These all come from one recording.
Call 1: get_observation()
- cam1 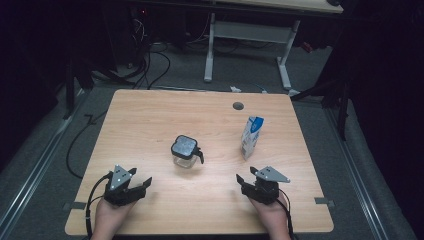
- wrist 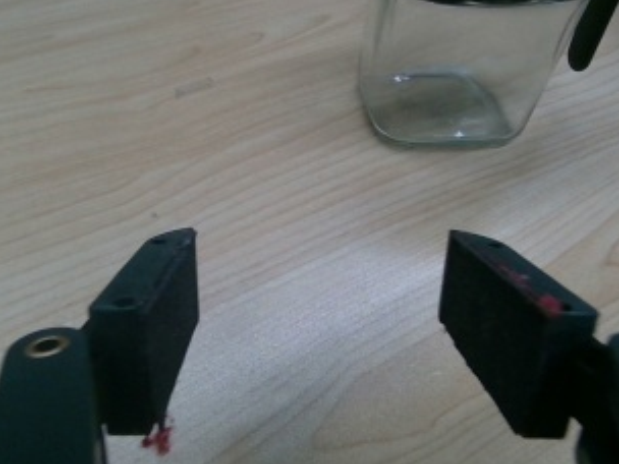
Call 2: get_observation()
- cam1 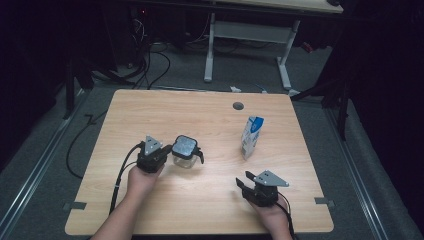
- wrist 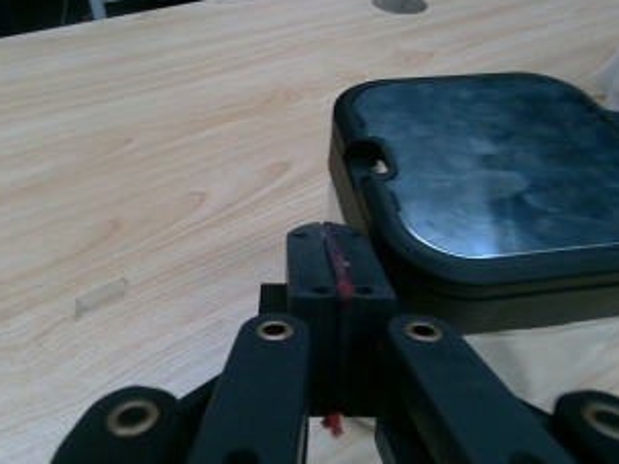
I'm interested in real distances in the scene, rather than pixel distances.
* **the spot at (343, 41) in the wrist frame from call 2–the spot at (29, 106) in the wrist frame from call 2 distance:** 22.6 centimetres
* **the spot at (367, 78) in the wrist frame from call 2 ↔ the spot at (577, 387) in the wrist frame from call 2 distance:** 22.3 centimetres
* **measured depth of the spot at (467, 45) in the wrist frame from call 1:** 18.4 centimetres
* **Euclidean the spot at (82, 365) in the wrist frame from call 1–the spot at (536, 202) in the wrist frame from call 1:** 18.4 centimetres
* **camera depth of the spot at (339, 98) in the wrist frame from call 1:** 23.3 centimetres
